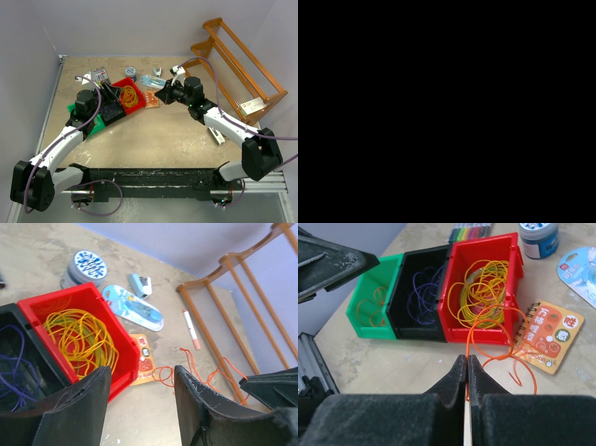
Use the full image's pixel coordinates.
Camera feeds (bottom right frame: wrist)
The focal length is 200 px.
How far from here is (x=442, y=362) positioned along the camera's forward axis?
397mm

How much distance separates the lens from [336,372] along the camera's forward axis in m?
0.55

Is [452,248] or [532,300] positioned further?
[452,248]

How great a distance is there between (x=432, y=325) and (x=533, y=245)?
244 millimetres

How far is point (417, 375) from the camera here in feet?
1.36

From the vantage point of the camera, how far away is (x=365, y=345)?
1.726 ft

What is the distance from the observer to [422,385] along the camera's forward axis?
39.9cm

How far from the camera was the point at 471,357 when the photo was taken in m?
0.13

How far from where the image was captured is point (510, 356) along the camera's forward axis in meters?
0.33

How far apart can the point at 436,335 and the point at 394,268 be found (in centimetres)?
22.1

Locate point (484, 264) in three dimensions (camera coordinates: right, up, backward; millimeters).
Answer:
(72, 136, -389)

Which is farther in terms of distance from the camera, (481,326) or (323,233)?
(323,233)

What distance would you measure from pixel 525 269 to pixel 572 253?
85 mm

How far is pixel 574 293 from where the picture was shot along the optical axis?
0.31m

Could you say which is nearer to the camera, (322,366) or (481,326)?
(481,326)

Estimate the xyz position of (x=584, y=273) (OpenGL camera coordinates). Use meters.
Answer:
(0.230, 0.102, -0.314)

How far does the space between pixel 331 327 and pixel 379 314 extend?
0.21 meters

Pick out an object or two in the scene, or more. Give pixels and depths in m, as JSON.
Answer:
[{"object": "red bin", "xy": [478, 335], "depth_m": 0.333}, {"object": "green bin", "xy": [371, 334], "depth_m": 0.468}, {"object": "notepad", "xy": [547, 336], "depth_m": 0.302}, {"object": "black bin", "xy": [412, 334], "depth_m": 0.405}]
